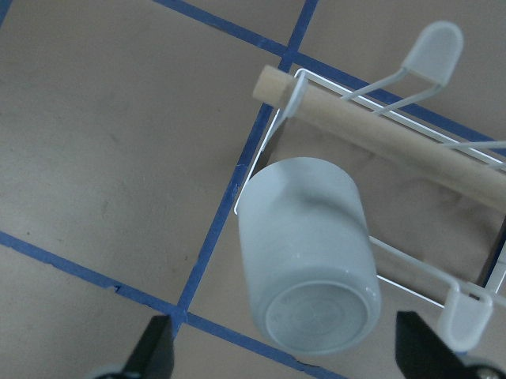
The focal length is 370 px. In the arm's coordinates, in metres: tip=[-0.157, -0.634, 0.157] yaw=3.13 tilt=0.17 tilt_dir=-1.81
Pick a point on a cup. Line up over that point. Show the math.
Cup: at (308, 260)
Spot straight below the gripper: (281, 321)
Offset right in the picture ≈ 0.011 m
Offset up in the picture ≈ 0.027 m
Picture right, in the arm's axes = (cos(yaw), sin(yaw)) = (cos(3.13), sin(3.13)) = (-1.000, 0.012)
Picture up, in the arm's axes = (-sin(yaw), cos(yaw)) = (-0.012, -1.000)
Move = offset right × picture right + offset up × picture up = 0.011 × (-1.000, 0.012) + 0.027 × (-0.012, -1.000) = (-0.011, -0.027) m
Target = tip + move = (-0.157, -0.634) + (-0.011, -0.027) = (-0.168, -0.661) m
Distance to move = √((-0.011)² + (-0.027)²) = 0.029 m
Lined up before moving (within 0.02 m)? 0.029 ≥ 0.02, so no
